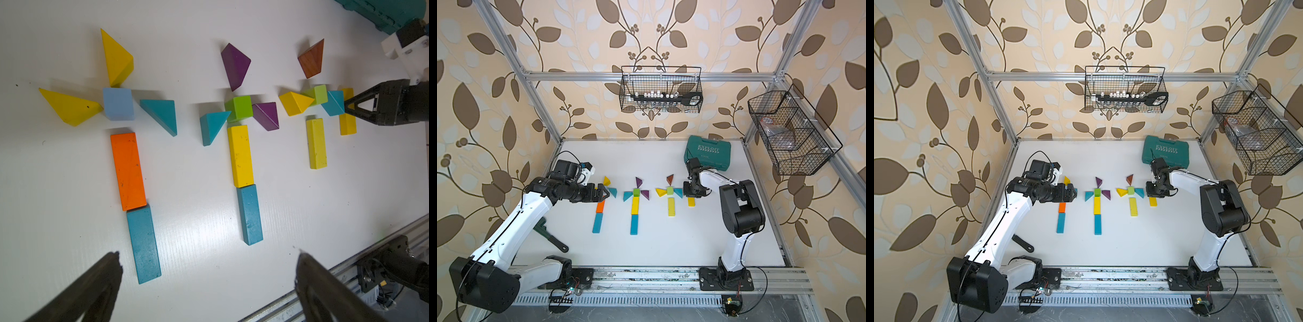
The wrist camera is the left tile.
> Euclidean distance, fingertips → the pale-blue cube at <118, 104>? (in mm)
186 mm
